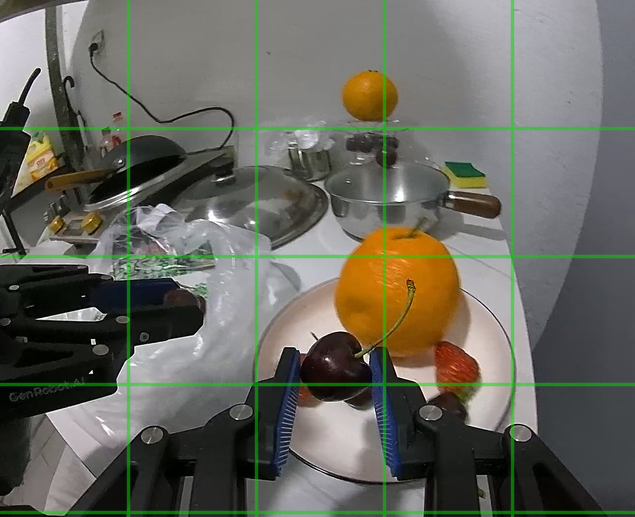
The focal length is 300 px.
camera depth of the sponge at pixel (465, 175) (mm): 495
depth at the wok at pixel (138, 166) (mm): 588
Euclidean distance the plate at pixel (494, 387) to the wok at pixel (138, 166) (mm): 744
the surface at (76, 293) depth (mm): 132
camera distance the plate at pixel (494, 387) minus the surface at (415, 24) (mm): -276
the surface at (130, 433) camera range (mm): 184
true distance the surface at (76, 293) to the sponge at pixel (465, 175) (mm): 573
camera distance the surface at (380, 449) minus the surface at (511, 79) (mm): -266
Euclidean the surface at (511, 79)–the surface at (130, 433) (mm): 764
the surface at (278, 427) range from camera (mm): 73
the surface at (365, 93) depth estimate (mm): 425
